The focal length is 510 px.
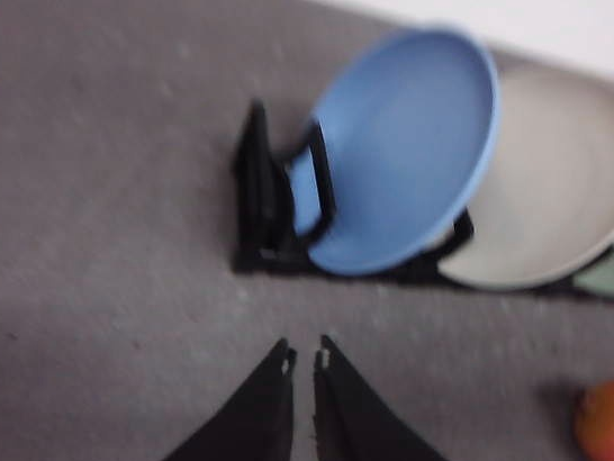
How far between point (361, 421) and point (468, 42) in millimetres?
326

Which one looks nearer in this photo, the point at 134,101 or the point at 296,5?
the point at 134,101

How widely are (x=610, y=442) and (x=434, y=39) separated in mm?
324

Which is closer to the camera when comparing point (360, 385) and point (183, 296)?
point (360, 385)

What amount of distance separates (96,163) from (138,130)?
0.180ft

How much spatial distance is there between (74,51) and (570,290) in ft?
1.746

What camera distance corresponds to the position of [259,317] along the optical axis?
387 millimetres

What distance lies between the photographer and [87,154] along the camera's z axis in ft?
1.383

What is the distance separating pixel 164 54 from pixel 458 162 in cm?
34.1

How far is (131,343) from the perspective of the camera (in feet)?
1.124

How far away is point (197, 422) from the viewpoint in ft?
1.074

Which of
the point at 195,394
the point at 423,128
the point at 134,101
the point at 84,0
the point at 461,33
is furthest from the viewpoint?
the point at 84,0

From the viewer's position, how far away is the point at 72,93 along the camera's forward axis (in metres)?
0.455

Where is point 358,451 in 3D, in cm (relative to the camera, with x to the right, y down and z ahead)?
(0.8, 3.4, 7.9)

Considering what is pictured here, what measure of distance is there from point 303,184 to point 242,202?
2.24 inches

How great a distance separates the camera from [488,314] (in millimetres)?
472

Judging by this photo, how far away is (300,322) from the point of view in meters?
0.398

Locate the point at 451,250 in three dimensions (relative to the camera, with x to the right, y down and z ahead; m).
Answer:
(0.121, 0.017, 0.428)

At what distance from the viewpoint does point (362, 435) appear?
3.28 inches

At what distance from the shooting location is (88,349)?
1.086ft

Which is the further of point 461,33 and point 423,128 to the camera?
point 423,128

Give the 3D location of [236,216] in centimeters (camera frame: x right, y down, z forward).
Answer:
(-6.0, -1.2, 43.7)

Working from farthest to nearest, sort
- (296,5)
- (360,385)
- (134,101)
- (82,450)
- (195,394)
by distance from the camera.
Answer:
(296,5) > (134,101) > (195,394) > (82,450) > (360,385)
